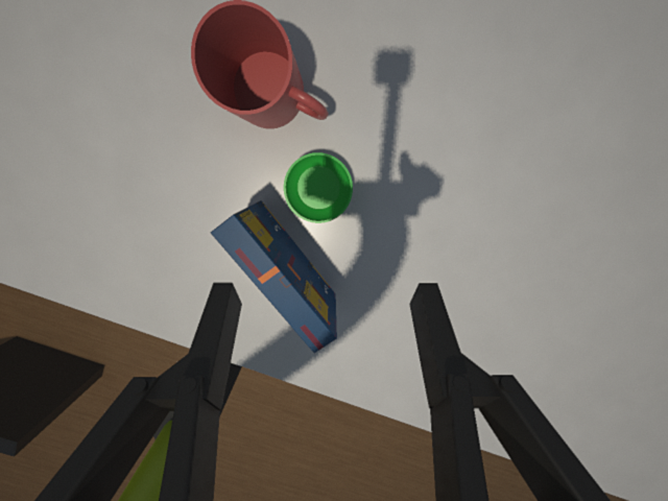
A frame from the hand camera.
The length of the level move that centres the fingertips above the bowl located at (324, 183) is 2.8 cm.
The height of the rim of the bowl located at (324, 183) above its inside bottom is 2.1 cm.
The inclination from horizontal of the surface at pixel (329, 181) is 0 deg.
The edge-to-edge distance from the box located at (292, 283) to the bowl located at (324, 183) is 2.8 cm.
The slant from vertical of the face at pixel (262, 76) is 90 deg.
